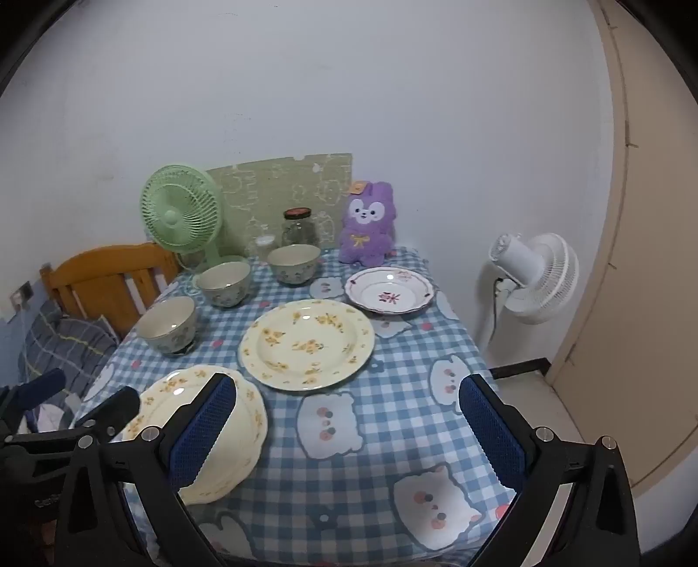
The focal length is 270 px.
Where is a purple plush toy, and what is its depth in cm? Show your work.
Position in the image: (364, 239)
Edges: (343, 221), (392, 226)
Size in the image = sqrt((392 - 343)^2 + (226 - 221)^2) = 49 px
Real size ≈ 12.3 cm
Depth = focal length * real size / size in the image = 270 * 12.3 / 49 = 67.8 cm
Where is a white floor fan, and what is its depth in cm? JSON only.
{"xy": [541, 268], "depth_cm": 60.2}
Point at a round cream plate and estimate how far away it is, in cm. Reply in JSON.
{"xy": [234, 455], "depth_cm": 25.3}
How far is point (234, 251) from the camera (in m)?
0.754
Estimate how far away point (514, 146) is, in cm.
60.6
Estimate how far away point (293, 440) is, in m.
0.288
